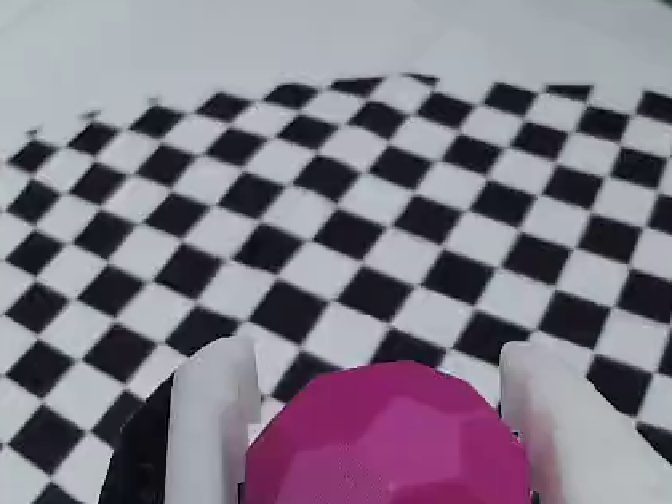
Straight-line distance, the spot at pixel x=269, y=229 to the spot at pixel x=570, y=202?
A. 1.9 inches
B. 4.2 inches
B
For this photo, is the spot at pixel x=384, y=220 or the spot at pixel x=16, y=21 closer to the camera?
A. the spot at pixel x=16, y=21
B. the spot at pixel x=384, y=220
B
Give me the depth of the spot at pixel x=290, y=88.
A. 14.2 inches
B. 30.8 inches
A
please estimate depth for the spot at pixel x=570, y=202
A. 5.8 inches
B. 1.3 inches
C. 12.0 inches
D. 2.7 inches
C
